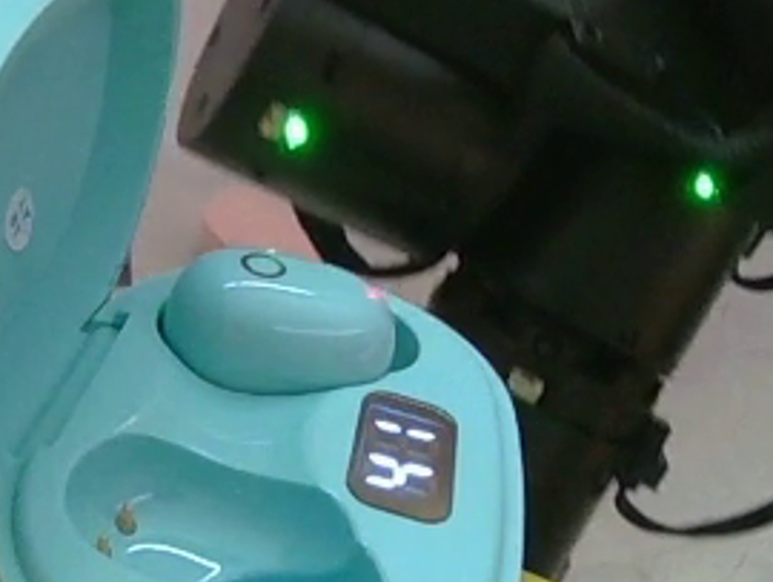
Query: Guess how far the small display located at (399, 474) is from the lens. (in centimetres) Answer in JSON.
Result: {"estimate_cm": 8.9}
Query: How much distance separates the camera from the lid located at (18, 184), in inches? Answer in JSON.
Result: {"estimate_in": 3.5}
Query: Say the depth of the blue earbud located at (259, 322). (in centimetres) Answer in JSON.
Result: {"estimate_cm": 9.7}
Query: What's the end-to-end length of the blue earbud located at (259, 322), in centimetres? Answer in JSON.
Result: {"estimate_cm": 2.1}
